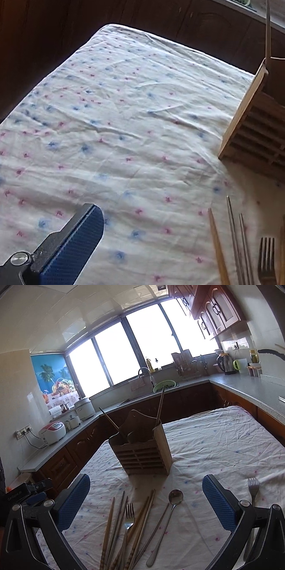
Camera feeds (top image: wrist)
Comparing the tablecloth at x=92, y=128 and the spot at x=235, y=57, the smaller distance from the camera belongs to the tablecloth at x=92, y=128.
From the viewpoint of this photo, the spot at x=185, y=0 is 4.1 feet away.
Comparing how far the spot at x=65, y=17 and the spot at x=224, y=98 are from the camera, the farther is the spot at x=65, y=17.
